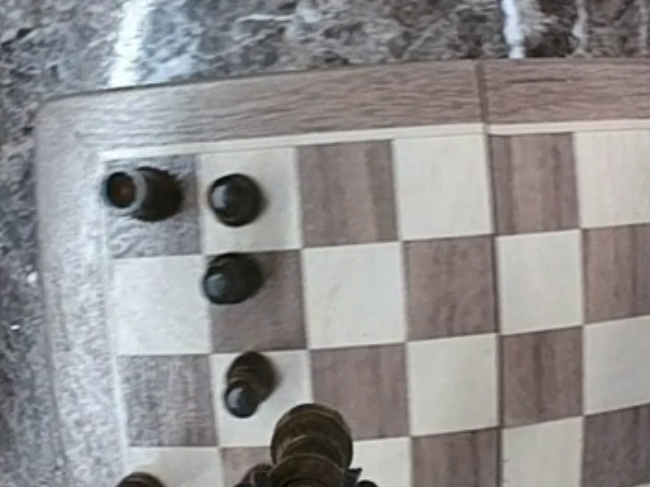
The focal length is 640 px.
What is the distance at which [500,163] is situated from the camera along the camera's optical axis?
0.189 meters

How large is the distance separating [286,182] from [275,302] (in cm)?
3.6

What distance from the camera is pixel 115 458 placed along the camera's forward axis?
0.630 ft

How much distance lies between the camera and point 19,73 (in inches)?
8.30

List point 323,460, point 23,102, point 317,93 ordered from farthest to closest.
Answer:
point 23,102 > point 317,93 > point 323,460

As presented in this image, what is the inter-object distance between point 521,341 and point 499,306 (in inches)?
0.54

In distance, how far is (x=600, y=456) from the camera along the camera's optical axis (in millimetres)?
193

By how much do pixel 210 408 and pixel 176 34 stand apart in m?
0.128

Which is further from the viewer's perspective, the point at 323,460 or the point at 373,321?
the point at 373,321

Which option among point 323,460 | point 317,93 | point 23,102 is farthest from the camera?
point 23,102

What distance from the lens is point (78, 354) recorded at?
0.190 m

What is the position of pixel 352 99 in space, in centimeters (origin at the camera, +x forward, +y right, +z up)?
(18.8, 0.8, 4.3)

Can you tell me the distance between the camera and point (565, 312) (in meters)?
0.191

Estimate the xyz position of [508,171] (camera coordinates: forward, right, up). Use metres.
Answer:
(0.189, 0.056, 0.022)

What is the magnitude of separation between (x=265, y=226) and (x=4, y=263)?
0.340 feet

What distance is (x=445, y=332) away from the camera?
0.191 m

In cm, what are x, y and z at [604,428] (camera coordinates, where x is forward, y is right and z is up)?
(19.3, 9.3, -6.3)

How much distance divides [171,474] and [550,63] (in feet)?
0.586

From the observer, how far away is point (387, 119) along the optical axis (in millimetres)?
188

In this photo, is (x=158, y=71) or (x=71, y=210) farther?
(x=158, y=71)

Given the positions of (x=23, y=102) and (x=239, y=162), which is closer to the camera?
(x=239, y=162)

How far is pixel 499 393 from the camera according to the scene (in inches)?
7.55
